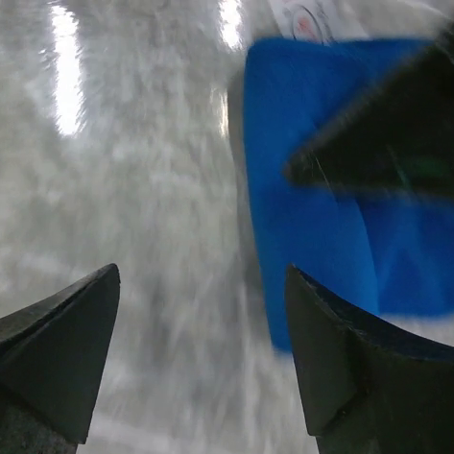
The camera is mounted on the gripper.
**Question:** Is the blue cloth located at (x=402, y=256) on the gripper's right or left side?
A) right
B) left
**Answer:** A

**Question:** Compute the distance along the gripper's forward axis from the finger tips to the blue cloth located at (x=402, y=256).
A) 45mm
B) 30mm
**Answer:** A

